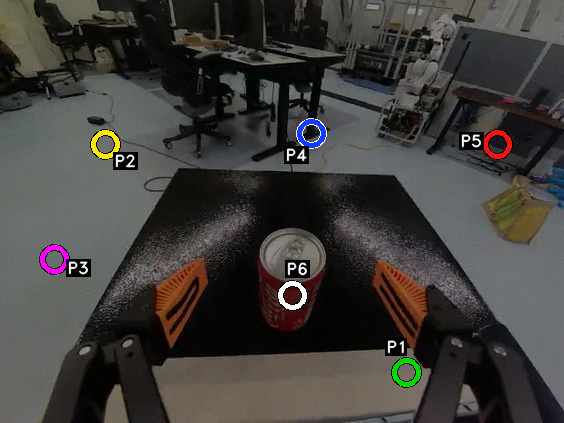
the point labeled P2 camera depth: 2.0 m.
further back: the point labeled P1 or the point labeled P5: The point labeled P5.
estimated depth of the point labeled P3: 1.1 m.
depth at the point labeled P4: 2.5 m.
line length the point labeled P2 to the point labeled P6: 2.7 m.
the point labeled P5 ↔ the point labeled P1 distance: 3.4 m.
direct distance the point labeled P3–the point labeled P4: 2.4 m.
